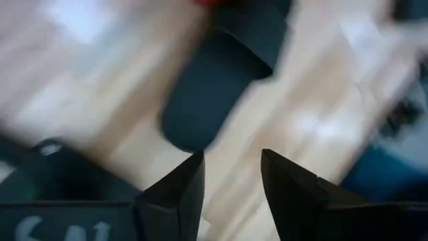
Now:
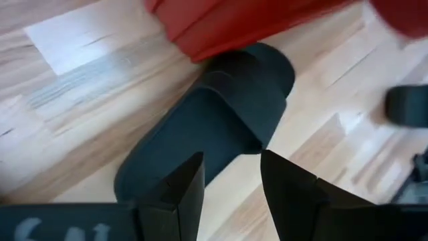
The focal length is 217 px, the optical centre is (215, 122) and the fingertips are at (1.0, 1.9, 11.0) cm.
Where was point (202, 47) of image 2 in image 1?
out of view
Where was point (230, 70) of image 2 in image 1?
[239, 8]
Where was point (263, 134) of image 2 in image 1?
[271, 60]
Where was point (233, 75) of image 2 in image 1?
[243, 14]
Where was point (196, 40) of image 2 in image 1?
out of view
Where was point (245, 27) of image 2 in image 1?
out of view
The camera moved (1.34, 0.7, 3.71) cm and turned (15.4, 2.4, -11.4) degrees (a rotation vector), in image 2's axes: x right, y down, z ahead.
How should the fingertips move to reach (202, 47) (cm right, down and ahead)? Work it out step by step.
Match in image 1: out of view, so can't triangulate
Depth by eye ≈ 20.9 cm
Right of the camera = (x - centre x) · depth / focal length = (202 - 215) · 20.9 / 217 = -1.3 cm
Down from the camera = (y - centre y) · depth / focal length = (47 - 122) · 20.9 / 217 = -7.2 cm
From the fingertips = (right, down, depth) - fingertips = (-1.3, -7.2, 20.9) - (1.0, 1.9, 11.0) = (-2.3, -9.1, 9.9) cm
Between the fingers? no
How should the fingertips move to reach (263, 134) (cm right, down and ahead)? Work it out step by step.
Match in image 1: (271, 60)
Lens distortion: small
Corrected for the turn = (271, 60) rotated by (-15.4, -2.4, 11.4) degrees = (265, 131)
Shift in y = 131 - 134 = -3 px, too small to triangulate
Depth by eye ≈ 22.0 cm
Right of the camera = (x - centre x) · depth / focal length = (263 - 215) · 22.0 / 217 = 4.9 cm
Down from the camera = (y - centre y) · depth / focal length = (134 - 122) · 22.0 / 217 = 1.2 cm
From the fingertips = (right, down, depth) - fingertips = (4.9, 1.2, 22.0) - (1.0, 1.9, 11.0) = (3.9, -0.7, 11.0) cm
Between the fingers? no
